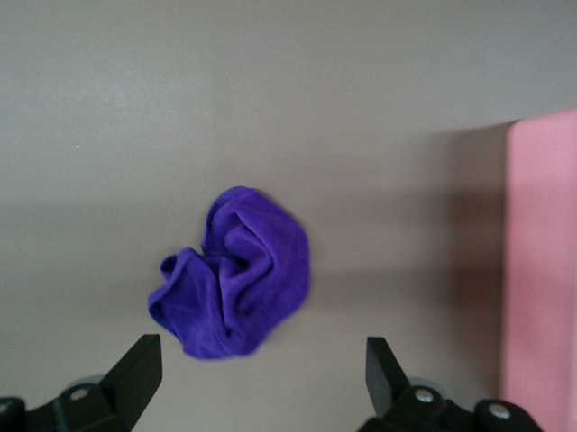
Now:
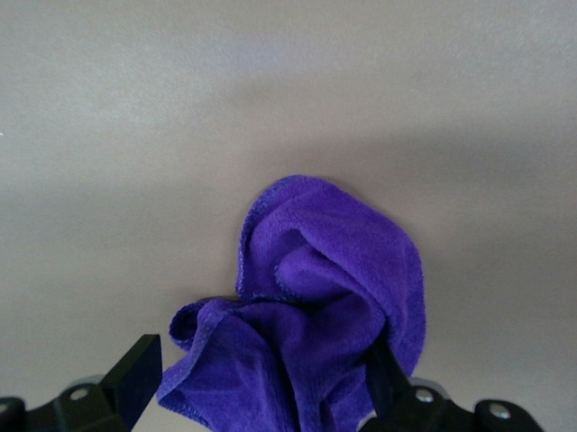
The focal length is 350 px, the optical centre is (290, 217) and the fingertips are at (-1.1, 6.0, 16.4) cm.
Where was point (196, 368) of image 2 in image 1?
[172, 289]
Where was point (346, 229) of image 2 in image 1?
[260, 215]
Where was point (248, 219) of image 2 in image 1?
[212, 207]
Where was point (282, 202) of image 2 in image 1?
[231, 199]
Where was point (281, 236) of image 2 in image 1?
[228, 217]
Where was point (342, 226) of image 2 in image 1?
[258, 213]
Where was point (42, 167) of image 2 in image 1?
[99, 167]
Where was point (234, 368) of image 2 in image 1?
[195, 291]
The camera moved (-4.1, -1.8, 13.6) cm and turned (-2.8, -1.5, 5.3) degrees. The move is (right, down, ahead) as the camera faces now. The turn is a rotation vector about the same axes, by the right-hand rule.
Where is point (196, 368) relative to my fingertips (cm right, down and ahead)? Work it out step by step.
Same point in image 1: (172, 289)
Lens distortion: small
Without the rotation = (172, 289) rotated by (2.8, 1.5, -5.3) degrees = (189, 281)
Shift in y = 281 − 368 = -87 px
Pixels from centre = 281 − 217 = 64 px
Depth = (focal length × move down − pixels from centre × move ahead) ÷ shift = (350 × (-1.8) − 64 × 13.6) ÷ (-87) = (-630 − 870.4) ÷ (-87) = -1500.4 ÷ (-87) = 17.2 cm
Right of the camera = (x − centre x) × depth ÷ focal length = (196 − 290) × 17.2 ÷ 350 = -4.6 cm
Down from the camera = (y − centre y) × depth ÷ focal length = (368 − 217) × 17.2 ÷ 350 = 7.4 cm
Offset = (right, down, depth) − fingertips = (-4.6, 7.4, 17.2) − (-1.1, 6.0, 16.4) = (-3.5, 1.4, 0.8) cm
Between the fingers? maybe
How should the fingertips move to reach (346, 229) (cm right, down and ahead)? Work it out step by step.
Same point in image 1: (260, 215)
Lens distortion: small
Without the rotation = (260, 215) rotated by (2.8, 1.5, -5.3) degrees = (268, 200)
Shift in x = 268 − 346 = -78 px
Pixels from centre = 268 − 290 = -22 px
Depth = (focal length × move right − pixels from centre × move ahead) ÷ shift = (350 × (-4.1) − (-22) × 13.6) ÷ (-78) = (-1435 − (-299.2)) ÷ (-78) = -1135.8 ÷ (-78) = 14.6 cm
Right of the camera = (x − centre x) × depth ÷ focal length = (346 − 290) × 14.6 ÷ 350 = 2.3 cm
Down from the camera = (y − centre y) × depth ÷ focal length = (229 − 217) × 14.6 ÷ 350 = 0.5 cm
Offset = (right, down, depth) − fingertips = (2.3, 0.5, 14.6) − (-1.1, 6.0, 16.4) = (3.4, -5.5, -1.8) cm
Between the fingers? no
